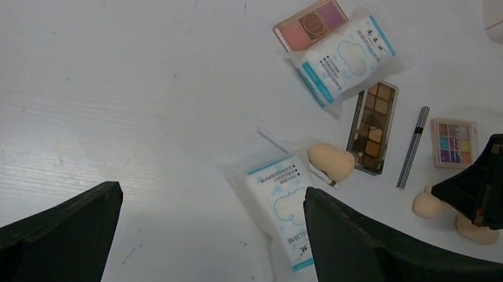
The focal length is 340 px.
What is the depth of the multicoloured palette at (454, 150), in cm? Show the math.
Physical size ≈ 7.0 cm
Endpoints: (454, 120), (454, 167)
Size in pixels = 167 − 120 = 47 px
Distance from the camera = focal length × physical size ÷ size in pixels = 340 × 7.0 ÷ 47 = 50.6 cm
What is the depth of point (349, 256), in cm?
9.9
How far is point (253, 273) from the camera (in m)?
0.392
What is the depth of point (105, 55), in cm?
38.7
